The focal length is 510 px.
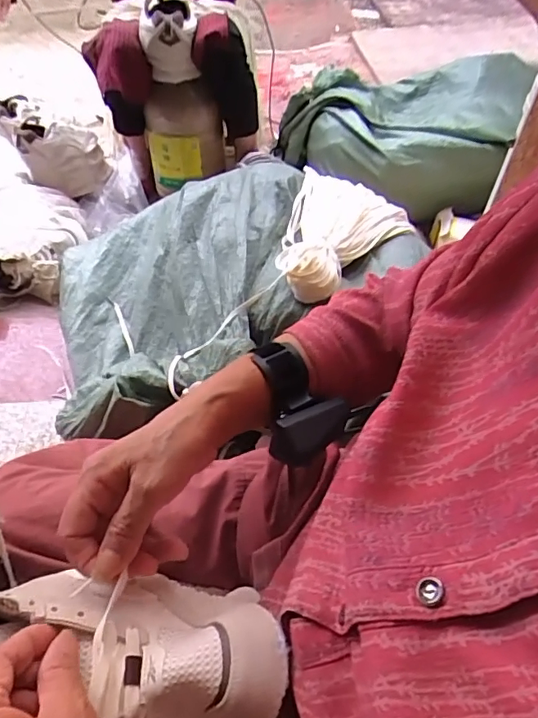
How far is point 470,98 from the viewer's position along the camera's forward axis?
1410 millimetres

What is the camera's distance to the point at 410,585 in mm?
234

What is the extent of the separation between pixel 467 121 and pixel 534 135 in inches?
23.09

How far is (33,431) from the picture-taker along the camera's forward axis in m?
0.952

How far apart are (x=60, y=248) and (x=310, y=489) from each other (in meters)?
1.004

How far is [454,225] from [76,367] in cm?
97.6

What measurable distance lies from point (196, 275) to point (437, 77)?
109.6 cm

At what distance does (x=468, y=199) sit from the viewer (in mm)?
1371

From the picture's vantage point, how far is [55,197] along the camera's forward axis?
1.334 m

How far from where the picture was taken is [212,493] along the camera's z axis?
16.94 inches

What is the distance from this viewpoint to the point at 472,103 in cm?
138.8

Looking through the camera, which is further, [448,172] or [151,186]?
[151,186]

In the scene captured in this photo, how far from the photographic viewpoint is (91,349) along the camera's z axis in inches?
40.62

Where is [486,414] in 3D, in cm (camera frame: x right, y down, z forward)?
(10.9, 2.8, 25.6)

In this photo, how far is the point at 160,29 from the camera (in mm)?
1194

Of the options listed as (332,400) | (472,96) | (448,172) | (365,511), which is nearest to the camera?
(365,511)

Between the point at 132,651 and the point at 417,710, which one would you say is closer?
the point at 417,710

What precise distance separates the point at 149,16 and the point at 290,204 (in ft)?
2.170

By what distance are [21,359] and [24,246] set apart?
0.271 metres

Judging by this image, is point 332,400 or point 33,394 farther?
point 33,394

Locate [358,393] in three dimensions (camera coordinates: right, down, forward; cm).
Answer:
(7.3, 2.8, 41.2)

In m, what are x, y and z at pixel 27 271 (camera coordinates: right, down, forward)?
(-0.556, -0.202, 1.165)

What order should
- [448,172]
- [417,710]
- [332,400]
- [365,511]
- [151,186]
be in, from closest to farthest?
[417,710] < [365,511] < [332,400] < [448,172] < [151,186]
